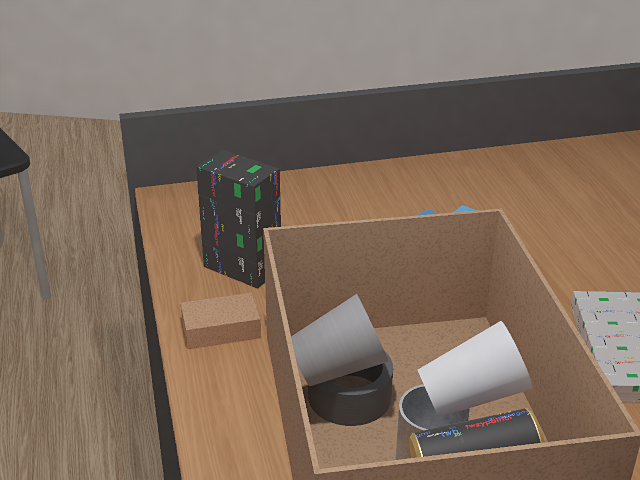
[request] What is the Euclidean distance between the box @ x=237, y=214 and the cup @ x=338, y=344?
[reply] That's roughly 0.311 m.
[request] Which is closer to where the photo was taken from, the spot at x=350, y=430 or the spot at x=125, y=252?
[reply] Looks like the spot at x=350, y=430.
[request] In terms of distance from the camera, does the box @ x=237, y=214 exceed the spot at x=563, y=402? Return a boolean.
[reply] True
